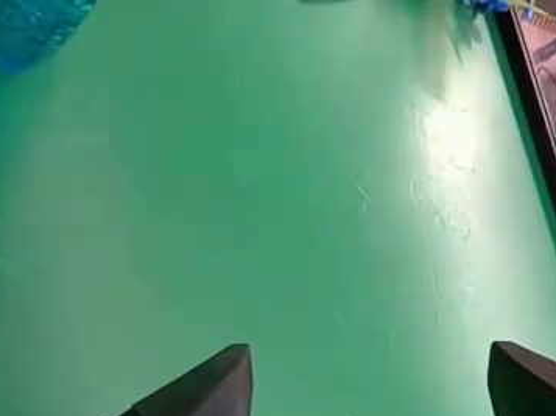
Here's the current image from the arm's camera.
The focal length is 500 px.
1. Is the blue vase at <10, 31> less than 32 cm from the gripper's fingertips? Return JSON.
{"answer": true}
